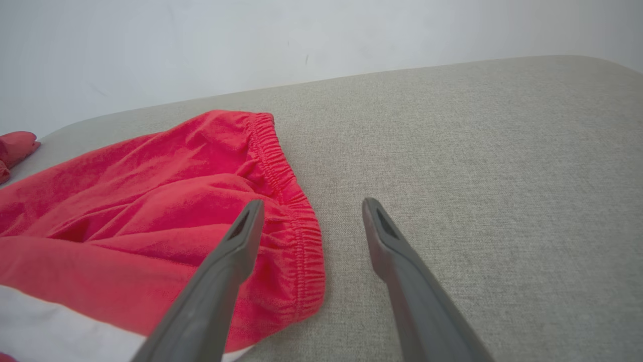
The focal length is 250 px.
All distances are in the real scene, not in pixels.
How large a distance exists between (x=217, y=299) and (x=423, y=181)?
15.9cm

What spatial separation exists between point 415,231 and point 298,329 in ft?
0.294

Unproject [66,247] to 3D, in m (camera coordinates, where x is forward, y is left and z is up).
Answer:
(0.132, 0.145, -0.027)

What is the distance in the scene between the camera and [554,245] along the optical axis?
134 mm

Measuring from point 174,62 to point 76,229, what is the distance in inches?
22.84

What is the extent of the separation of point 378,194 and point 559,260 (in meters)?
0.108

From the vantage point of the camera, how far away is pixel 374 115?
10.07 inches

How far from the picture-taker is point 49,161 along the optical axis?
322 millimetres

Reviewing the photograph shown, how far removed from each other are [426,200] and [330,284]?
86 mm

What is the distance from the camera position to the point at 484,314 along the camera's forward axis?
119mm

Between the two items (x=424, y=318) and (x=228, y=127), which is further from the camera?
(x=228, y=127)

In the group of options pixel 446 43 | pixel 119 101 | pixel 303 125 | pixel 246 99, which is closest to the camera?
pixel 303 125

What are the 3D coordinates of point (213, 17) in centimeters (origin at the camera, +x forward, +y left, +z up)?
(51.7, 23.6, 39.2)

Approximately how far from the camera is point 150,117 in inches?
14.86

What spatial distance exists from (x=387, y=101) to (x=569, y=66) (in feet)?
0.881

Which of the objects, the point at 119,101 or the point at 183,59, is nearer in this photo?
the point at 183,59

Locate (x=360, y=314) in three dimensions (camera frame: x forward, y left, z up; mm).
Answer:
(129, -20, -60)

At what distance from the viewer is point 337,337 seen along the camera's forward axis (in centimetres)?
12.5

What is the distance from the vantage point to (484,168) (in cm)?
18.0

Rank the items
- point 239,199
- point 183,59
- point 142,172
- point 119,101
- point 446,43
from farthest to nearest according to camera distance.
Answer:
1. point 119,101
2. point 183,59
3. point 446,43
4. point 142,172
5. point 239,199

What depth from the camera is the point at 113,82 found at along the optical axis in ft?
2.084

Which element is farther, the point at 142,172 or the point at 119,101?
the point at 119,101

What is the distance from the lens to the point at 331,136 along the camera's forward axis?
0.238m
